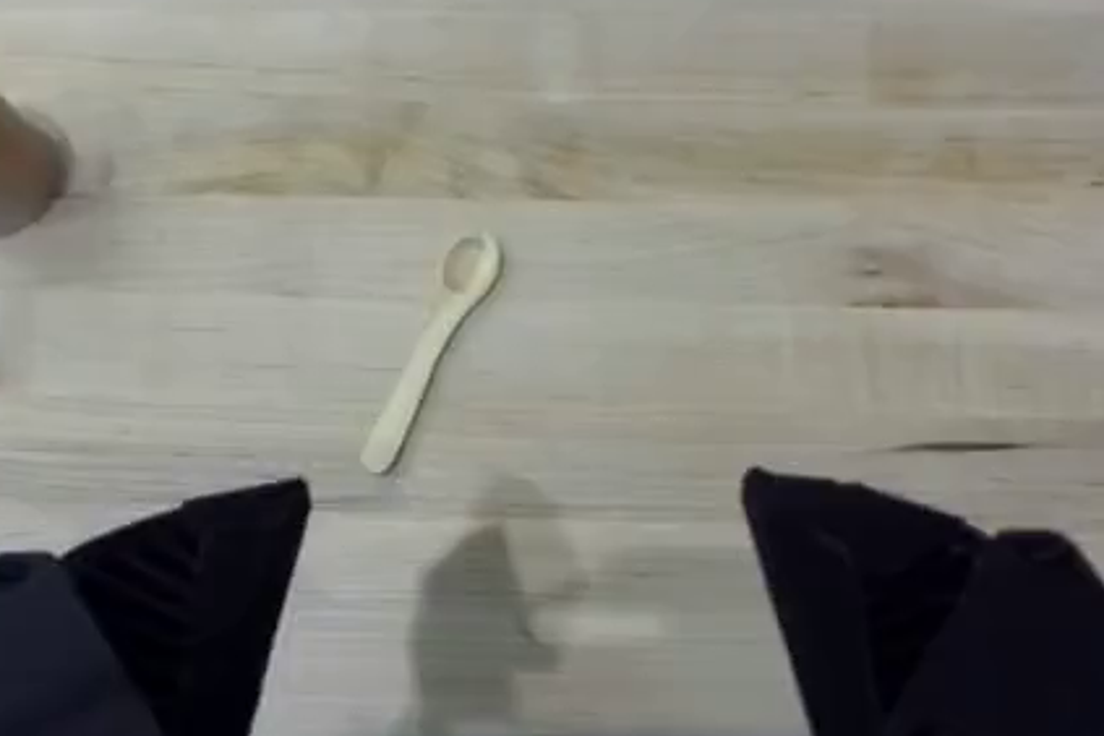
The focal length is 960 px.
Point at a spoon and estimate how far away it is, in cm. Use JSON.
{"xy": [431, 356], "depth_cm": 39.4}
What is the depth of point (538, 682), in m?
0.370
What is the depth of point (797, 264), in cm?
40.0
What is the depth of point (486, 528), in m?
0.383
